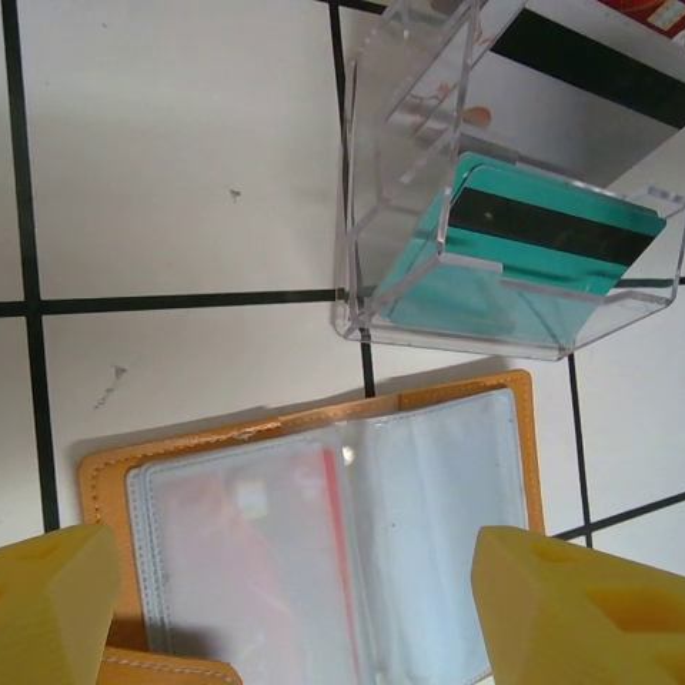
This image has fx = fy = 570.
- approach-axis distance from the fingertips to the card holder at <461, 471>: 8 cm
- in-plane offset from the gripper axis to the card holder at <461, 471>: right: 6 cm / down: 5 cm
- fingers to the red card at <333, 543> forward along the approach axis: 6 cm
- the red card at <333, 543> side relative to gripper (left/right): right
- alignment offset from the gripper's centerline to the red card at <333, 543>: right: 1 cm / down: 6 cm
